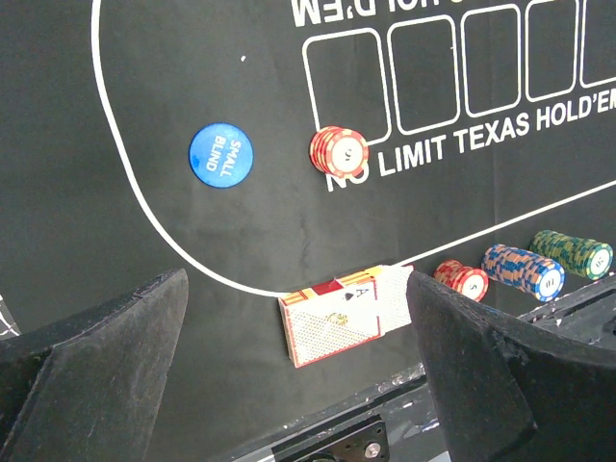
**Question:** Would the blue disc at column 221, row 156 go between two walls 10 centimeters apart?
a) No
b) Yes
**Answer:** b

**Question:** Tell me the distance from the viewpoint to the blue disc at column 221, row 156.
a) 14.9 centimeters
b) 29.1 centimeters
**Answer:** b

